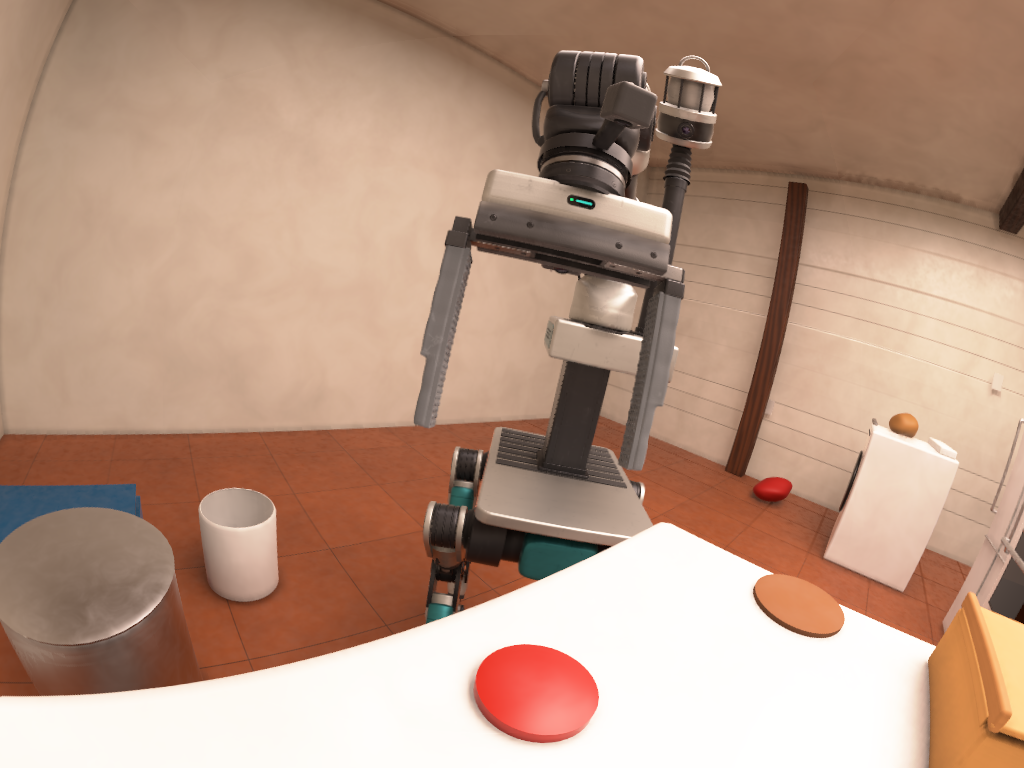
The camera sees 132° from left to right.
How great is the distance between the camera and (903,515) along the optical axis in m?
1.790

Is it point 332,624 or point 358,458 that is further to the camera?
point 358,458

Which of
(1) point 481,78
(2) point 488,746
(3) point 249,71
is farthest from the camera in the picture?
(1) point 481,78

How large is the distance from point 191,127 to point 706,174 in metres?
4.378

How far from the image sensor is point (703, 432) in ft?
13.085

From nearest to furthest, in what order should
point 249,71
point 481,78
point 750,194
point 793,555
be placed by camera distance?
point 249,71 < point 793,555 < point 481,78 < point 750,194

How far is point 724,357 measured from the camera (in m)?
3.846

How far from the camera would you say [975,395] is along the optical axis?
2139 mm

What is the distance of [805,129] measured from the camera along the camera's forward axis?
240.8 cm

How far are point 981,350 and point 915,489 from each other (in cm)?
168.5

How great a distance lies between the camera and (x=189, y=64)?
58.03 inches

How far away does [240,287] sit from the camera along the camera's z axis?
6.968 ft

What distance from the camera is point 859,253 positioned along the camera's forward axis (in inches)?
113.06

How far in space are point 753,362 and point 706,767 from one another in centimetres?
408.1

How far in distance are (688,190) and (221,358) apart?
14.339ft

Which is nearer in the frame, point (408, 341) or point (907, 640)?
point (907, 640)

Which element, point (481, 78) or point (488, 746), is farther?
point (481, 78)

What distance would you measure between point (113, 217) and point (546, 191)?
2.496 m

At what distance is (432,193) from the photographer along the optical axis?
277.8cm

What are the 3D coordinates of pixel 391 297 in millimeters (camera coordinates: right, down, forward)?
(-792, -568, 2815)

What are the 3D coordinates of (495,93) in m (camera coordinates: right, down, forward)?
(-0.123, -2.162, 2.826)

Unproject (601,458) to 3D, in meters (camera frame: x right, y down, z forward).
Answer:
(0.243, 0.202, 1.180)

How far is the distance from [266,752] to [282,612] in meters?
1.311
